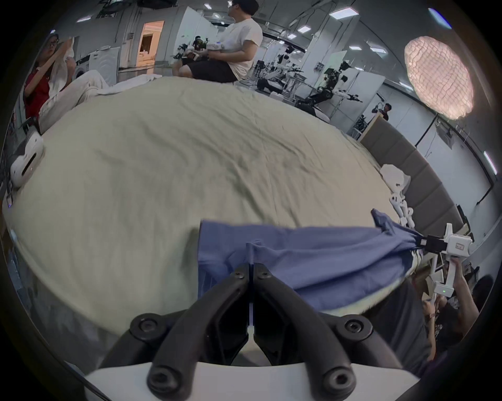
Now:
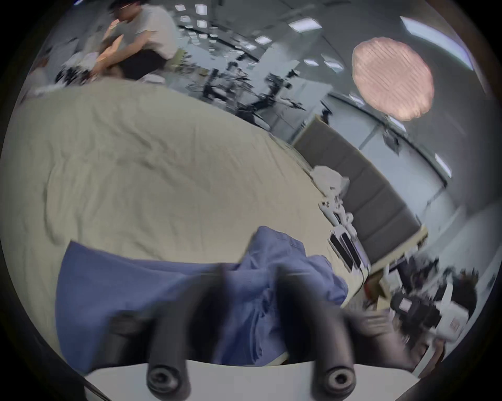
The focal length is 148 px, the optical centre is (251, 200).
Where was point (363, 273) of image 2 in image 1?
[417, 260]
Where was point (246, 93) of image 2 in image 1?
[302, 85]
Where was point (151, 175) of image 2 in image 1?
[310, 175]
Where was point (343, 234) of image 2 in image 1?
[406, 224]
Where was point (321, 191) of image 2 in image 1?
[389, 187]
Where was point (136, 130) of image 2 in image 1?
[275, 136]
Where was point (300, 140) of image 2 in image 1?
[365, 137]
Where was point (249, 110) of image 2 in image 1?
[308, 103]
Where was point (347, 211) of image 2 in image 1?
[408, 206]
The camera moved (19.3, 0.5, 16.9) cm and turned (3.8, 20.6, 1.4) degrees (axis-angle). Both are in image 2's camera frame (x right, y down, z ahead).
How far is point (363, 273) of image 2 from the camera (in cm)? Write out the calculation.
Same point in image 1: (417, 260)
Lens distortion: too large to triangulate
Estimated depth ≈ 49.1 cm
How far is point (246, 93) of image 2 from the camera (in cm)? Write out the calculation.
Same point in image 1: (302, 85)
Lens distortion: too large to triangulate
Estimated depth ≈ 348.4 cm
